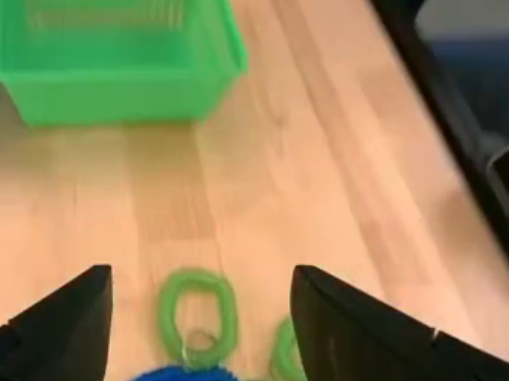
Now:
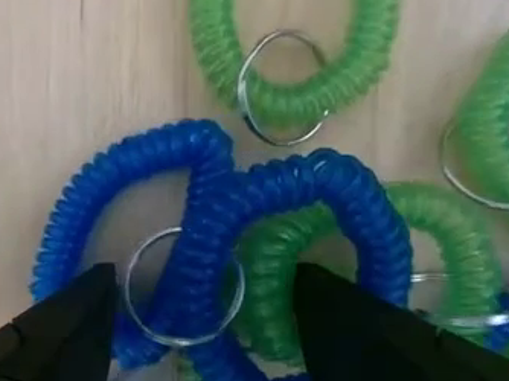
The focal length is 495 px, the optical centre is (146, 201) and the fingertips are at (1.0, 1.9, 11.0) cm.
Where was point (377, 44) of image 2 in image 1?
[233, 332]
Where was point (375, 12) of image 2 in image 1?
[230, 322]
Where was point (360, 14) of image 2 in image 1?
[224, 322]
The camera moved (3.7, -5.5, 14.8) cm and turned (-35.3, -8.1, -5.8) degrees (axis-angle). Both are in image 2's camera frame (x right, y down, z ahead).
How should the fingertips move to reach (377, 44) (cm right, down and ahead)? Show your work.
In image 1: (233, 332)
Lens distortion: small
Without the rotation = (233, 332) rotated by (35.3, 8.1, 5.8) degrees = (315, 28)
Parallax in x = 315 − 377 = -62 px
Pixels from centre = 315 − 146 = 169 px
Depth = (focal length × move right − pixels from centre × move ahead) / parallax = (495 × 3.7 − 169 × 14.8) / (-62) = (1831.5 − 2501.2) / (-62) = -669.7 / (-62) = 10.8 cm
Right of the camera = (x − centre x) × depth / focal length = (377 − 146) × 10.8 / 495 = 5.0 cm
Down from the camera = (y − centre y) × depth / focal length = (44 − 201) × 10.8 / 495 = -3.4 cm
From the fingertips = (right, down, depth) − fingertips = (5.0, -3.4, 10.8) − (1.0, 1.9, 11.0) = (4.0, -5.3, -0.2) cm
Between the fingers? no
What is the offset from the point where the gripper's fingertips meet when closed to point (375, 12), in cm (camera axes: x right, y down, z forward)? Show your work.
In image 1: (230, 322)
Lens distortion: small
Without the rotation = (230, 322) rotated by (35.3, 8.1, 5.8) degrees = (314, 17)
Parallax in x = 314 − 375 = -61 px
Pixels from centre = 314 − 146 = 168 px
Depth = (focal length × move right − pixels from centre × move ahead) / parallax = (495 × 3.7 − 168 × 14.8) / (-61) = (1831.5 − 2486.4) / (-61) = -654.9 / (-61) = 10.7 cm
Right of the camera = (x − centre x) × depth / focal length = (375 − 146) × 10.7 / 495 = 5.0 cm
Down from the camera = (y − centre y) × depth / focal length = (12 − 201) × 10.7 / 495 = -4.1 cm
From the fingertips = (right, down, depth) − fingertips = (5.0, -4.1, 10.7) − (1.0, 1.9, 11.0) = (4.0, -6.0, -0.3) cm
Between the fingers? no
